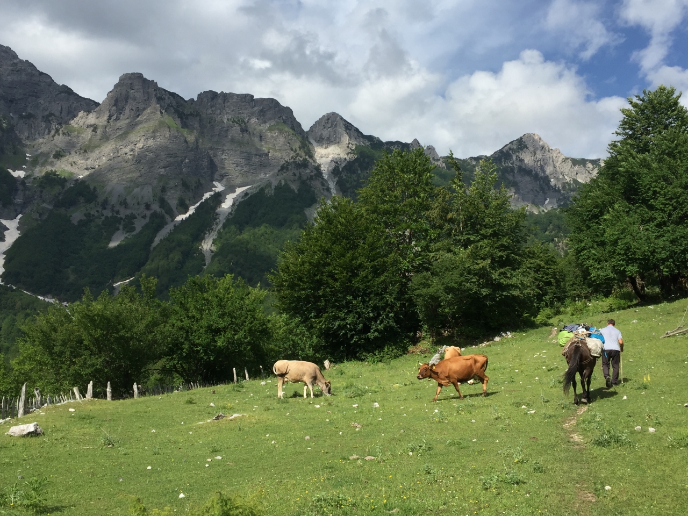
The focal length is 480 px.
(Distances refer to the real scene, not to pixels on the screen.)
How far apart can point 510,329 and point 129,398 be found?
30917 millimetres

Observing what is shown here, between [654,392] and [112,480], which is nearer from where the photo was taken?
[112,480]

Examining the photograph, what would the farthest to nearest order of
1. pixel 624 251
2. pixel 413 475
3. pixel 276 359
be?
pixel 276 359
pixel 624 251
pixel 413 475

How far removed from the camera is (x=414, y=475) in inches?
437

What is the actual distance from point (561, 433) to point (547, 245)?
60.2 meters

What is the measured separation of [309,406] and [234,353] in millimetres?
27759

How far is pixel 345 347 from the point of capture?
4416 centimetres

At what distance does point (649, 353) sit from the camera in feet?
75.3

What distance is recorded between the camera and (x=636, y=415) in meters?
13.9

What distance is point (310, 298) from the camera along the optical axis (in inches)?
1702

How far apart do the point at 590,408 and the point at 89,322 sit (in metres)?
39.1

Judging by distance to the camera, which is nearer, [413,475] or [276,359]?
[413,475]

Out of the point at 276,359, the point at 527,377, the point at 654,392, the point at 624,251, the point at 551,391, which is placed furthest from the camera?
the point at 276,359

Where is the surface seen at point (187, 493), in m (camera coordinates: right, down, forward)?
(-3.79, 5.69, 11.52)

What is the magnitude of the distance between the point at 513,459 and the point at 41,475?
13.0m

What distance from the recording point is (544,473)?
10391 millimetres

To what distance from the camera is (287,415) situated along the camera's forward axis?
20.4 m

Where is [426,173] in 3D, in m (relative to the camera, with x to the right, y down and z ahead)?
(8.36, -8.58, 48.19)

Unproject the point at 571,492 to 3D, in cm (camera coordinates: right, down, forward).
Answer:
(444, 457, 927)

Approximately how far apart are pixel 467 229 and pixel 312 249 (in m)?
14.4

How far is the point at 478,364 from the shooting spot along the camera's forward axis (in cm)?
2056

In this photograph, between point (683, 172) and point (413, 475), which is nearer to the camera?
point (413, 475)

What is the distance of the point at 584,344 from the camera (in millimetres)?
16781
